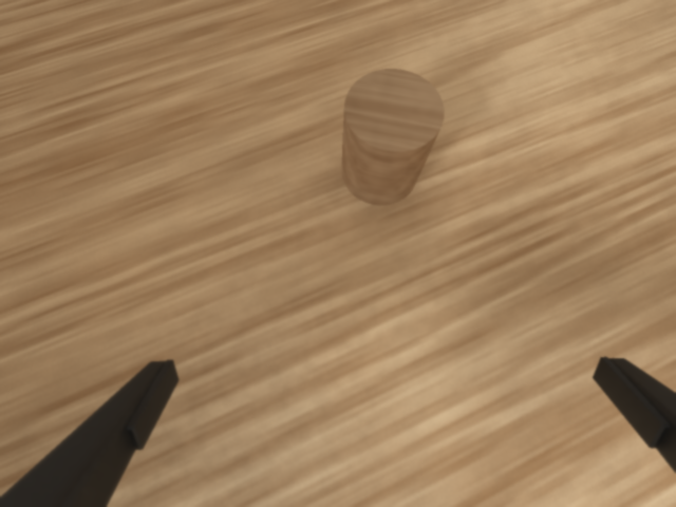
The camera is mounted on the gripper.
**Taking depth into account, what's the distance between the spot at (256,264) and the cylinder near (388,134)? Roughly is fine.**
6 centimetres

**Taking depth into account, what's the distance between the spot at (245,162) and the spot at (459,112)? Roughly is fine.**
9 centimetres

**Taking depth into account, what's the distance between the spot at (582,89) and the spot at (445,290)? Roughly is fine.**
11 centimetres

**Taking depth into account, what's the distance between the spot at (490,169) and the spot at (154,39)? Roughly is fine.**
15 centimetres

